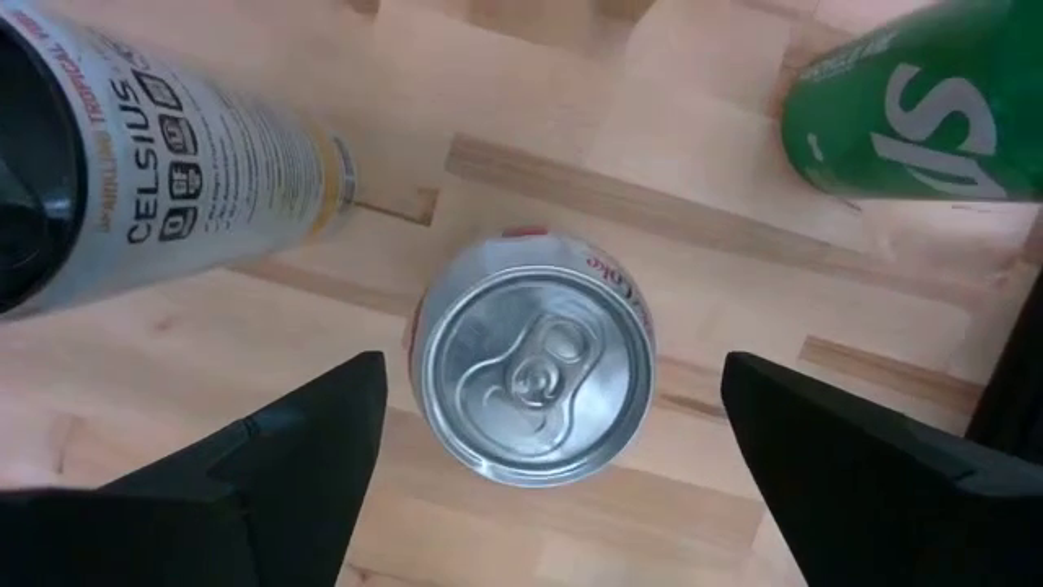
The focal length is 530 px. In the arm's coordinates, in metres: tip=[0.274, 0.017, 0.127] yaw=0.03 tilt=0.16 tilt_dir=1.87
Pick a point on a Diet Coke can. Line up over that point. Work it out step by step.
Diet Coke can: pixel (533, 380)
Spot straight below the gripper: (567, 357)
Gap right in the picture ≈ -0.008 m
Gap up in the picture ≈ -0.006 m
Picture right, in the arm's axes = (cos(yaw), sin(yaw)) = (cos(0.03), sin(0.03)) = (1.000, 0.030)
Picture up, in the arm's axes = (-sin(yaw), cos(yaw)) = (-0.030, 1.000)
Move = gap right · picture right + gap up · picture up = -0.008 · (1.000, 0.030) + (-0.006) · (-0.030, 1.000) = (-0.008, -0.006) m
Target = tip + move = (0.274, 0.017) + (-0.008, -0.006) = (0.266, 0.011) m
Distance to move = √((-0.008)² + (-0.006)²) = 0.010 m
Already lined up (within 0.02 m)? 0.010 < 0.02, so yes
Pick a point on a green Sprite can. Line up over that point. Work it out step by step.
Green Sprite can: pixel (913, 106)
Spot straight below the gripper: (567, 357)
Gap right in the picture ≈ 0.103 m
Gap up in the picture ≈ 0.061 m
Picture right, in the arm's axes = (cos(yaw), sin(yaw)) = (cos(0.03), sin(0.03)) = (1.000, 0.030)
Picture up, in the arm's axes = (-sin(yaw), cos(yaw)) = (-0.030, 1.000)
Move = gap right · picture right + gap up · picture up = 0.103 · (1.000, 0.030) + 0.061 · (-0.030, 1.000) = (0.101, 0.064) m
Target = tip + move = (0.274, 0.017) + (0.101, 0.064) = (0.375, 0.081) m
Distance to move = √(0.101² + 0.064²) = 0.120 m
Already lined up (within 0.02 m)? 0.120 ≥ 0.02, so no
